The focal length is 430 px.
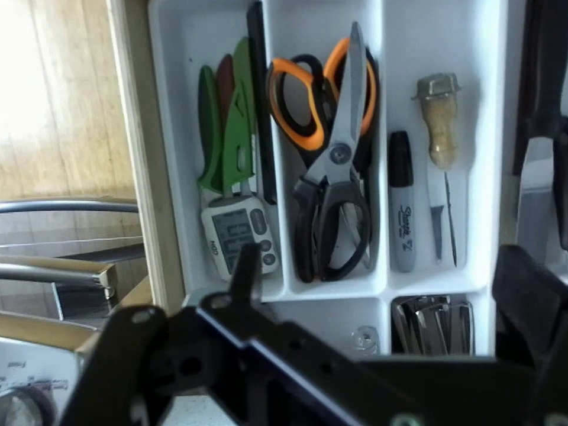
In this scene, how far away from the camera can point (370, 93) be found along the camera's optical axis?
1.156ft

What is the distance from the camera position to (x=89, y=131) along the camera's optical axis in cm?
122.5

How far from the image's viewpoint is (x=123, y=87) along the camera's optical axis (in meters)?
0.337

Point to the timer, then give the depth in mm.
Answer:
(238,234), 429 mm

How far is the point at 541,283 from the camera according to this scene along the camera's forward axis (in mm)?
128

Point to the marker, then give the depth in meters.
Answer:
(402,200), 0.407 meters

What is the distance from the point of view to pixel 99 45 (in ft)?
3.821

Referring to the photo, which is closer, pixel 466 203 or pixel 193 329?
pixel 193 329

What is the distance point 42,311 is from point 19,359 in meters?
0.176

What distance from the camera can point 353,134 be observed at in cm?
35.3

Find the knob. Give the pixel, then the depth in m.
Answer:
(3, 407), 0.294 m

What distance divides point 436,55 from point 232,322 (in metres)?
0.354

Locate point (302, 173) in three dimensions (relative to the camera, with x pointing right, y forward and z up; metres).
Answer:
(0.017, 0.402, 0.037)

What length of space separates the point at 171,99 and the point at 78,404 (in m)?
0.336

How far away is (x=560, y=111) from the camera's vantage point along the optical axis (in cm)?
38.2

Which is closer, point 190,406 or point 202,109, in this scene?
point 190,406

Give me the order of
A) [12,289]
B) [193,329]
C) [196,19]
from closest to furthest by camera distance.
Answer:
1. [193,329]
2. [196,19]
3. [12,289]

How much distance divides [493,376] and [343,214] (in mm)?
323

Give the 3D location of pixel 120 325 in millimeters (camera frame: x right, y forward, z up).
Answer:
(-39, 104, -27)

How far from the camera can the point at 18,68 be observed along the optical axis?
119.5 centimetres
